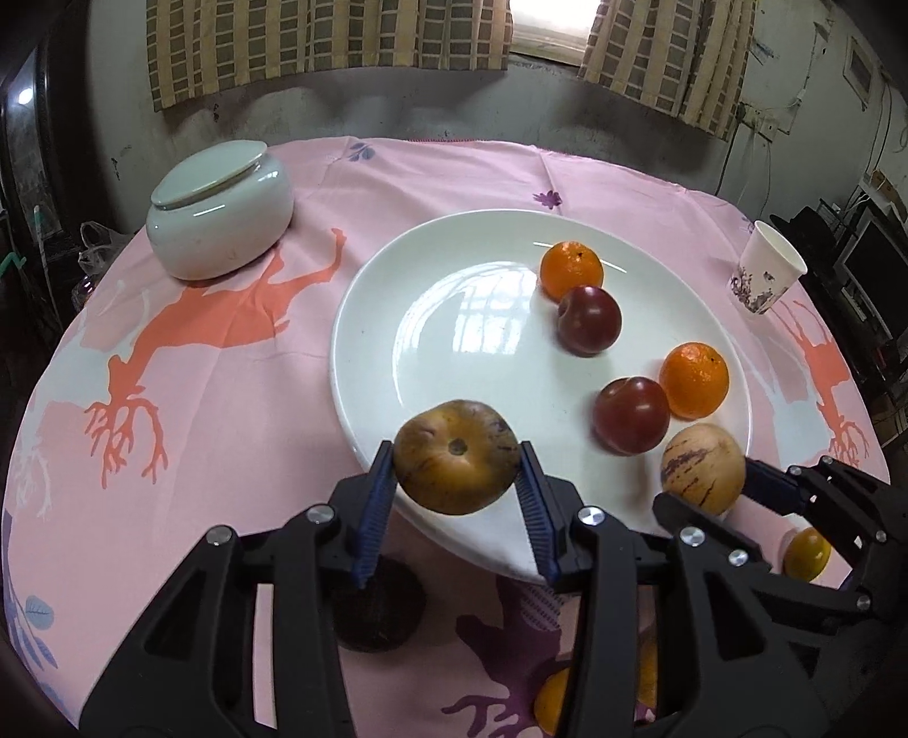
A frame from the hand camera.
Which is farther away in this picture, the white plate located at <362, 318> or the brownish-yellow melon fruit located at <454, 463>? That would be the white plate.
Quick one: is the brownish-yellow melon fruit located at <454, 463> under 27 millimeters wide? no
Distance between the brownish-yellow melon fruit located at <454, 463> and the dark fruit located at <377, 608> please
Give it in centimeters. 7.2 centimeters
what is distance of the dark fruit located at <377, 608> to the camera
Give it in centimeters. Maybe 10.6 centimeters.
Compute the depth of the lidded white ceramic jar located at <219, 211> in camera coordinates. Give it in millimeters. About 193 millimeters from the camera.
